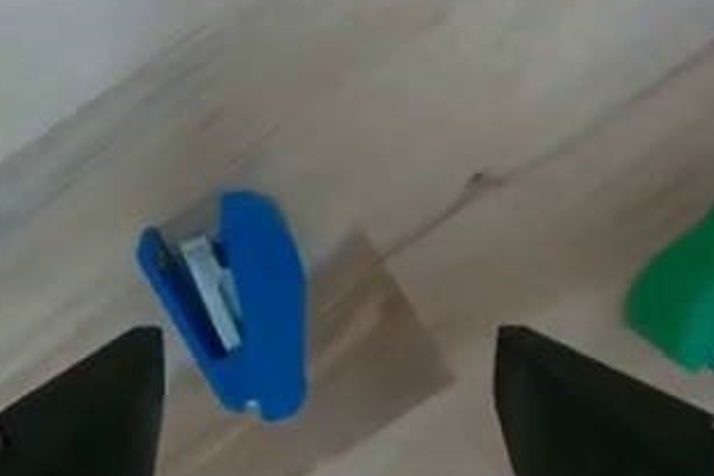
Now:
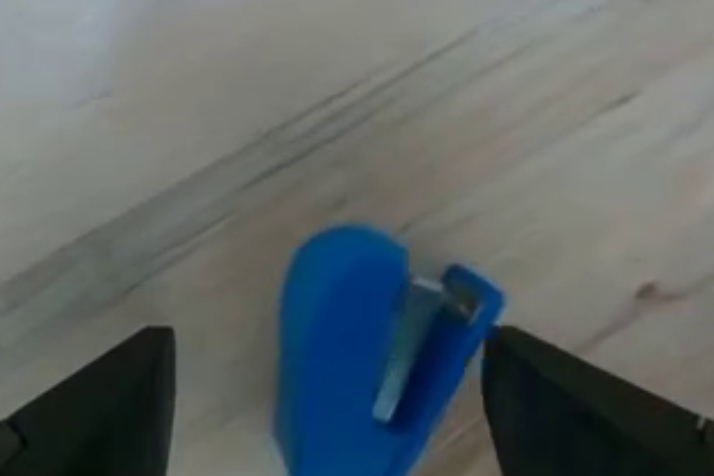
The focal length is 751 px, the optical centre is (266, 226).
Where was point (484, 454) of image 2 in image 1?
[353, 322]
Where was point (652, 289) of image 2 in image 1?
[482, 177]
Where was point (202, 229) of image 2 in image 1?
[97, 149]
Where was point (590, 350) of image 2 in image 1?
[434, 230]
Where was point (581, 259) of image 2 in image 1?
[419, 154]
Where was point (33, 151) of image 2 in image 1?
out of view
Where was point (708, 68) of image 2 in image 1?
out of view
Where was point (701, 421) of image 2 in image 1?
on the gripper
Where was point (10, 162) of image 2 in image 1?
out of view
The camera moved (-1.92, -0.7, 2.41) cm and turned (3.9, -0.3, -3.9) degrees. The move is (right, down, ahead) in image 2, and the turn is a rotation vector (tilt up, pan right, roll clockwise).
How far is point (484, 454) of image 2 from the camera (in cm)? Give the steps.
Same point in image 1: (353, 322)
Lens distortion: small
With the camera's turn undone = (353, 322) rotated by (-3.9, 0.3, 3.9) degrees = (349, 380)
Disparity in x = 349 - 484 = -135 px
Pixels from centre = 349 - 266 = 83 px
Depth = (focal length * move right - pixels from centre * move ahead) / disparity = (751 * (-1.92) - 83 * 2.41) / (-135) = (-1441.92 - 200.03) / (-135) = -1641.95 / (-135) = 12.2 cm
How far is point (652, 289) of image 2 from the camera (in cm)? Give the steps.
Same point in image 1: (482, 177)
Lens distortion: small
With the camera's turn undone = (482, 177) rotated by (-3.9, 0.3, 3.9) degrees = (487, 243)
Disparity in x = 487 - 652 = -165 px
Pixels from centre = 487 - 266 = 221 px
Depth = (focal length * move right - pixels from centre * move ahead) / disparity = (751 * (-1.92) - 221 * 2.41) / (-165) = (-1441.92 - 532.61) / (-165) = -1974.53 / (-165) = 12.0 cm
